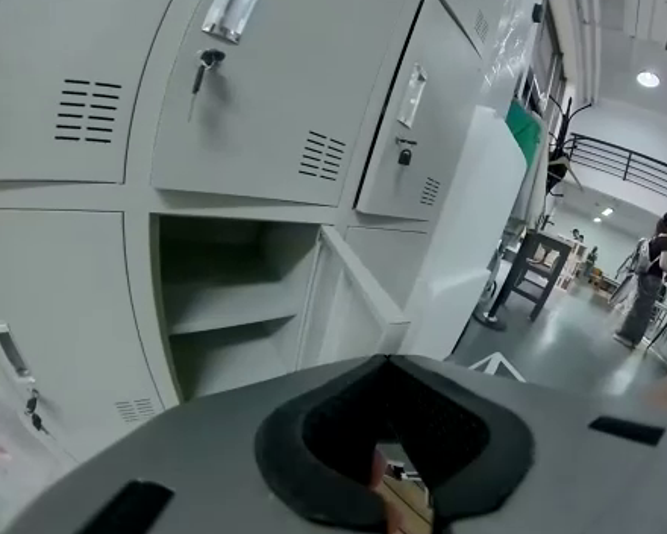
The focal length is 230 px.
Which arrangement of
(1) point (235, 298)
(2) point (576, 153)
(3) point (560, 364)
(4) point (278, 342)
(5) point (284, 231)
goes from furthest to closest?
(2) point (576, 153)
(3) point (560, 364)
(4) point (278, 342)
(5) point (284, 231)
(1) point (235, 298)

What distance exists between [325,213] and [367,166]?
0.109 meters

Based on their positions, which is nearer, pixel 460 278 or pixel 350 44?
pixel 350 44

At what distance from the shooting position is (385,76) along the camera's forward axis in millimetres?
285

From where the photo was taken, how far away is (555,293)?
88.81 inches

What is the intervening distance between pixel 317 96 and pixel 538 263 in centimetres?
256.3

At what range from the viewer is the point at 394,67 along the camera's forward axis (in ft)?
0.928

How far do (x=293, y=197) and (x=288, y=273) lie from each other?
260mm

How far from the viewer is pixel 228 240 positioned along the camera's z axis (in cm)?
68.8

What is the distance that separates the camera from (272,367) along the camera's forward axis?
0.600 m

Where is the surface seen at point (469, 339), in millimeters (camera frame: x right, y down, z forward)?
(841, 485, 1267)

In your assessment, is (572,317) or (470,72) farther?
(572,317)

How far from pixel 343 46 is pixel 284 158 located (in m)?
0.177

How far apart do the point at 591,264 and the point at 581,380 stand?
129.25 inches

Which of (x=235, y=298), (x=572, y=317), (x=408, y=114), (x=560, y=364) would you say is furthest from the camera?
(x=572, y=317)

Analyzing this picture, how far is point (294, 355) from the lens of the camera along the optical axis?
0.563 m

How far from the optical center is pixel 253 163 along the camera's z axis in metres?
0.262

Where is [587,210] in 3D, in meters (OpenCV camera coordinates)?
(5.531, -1.153, 3.011)

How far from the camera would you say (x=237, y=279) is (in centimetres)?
54.6

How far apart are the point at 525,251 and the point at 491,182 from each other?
1.129 m

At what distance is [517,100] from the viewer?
2.681 ft

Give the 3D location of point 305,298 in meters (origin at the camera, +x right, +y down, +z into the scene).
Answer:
(-0.059, 0.065, 0.486)
